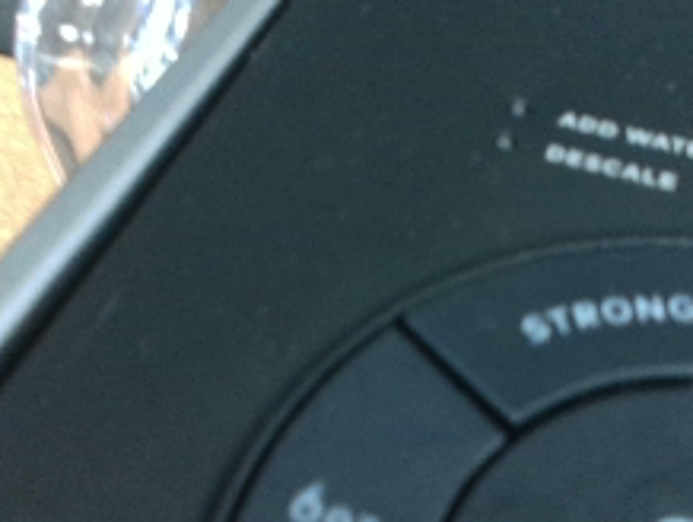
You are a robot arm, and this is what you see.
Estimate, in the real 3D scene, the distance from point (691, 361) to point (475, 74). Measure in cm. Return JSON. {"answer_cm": 4}
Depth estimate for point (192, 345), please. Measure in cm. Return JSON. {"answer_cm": 8}
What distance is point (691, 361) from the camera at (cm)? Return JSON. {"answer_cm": 7}
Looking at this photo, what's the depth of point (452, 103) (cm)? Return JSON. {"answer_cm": 9}
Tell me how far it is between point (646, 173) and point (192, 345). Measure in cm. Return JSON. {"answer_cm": 4}
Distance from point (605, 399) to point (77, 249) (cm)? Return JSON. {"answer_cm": 4}
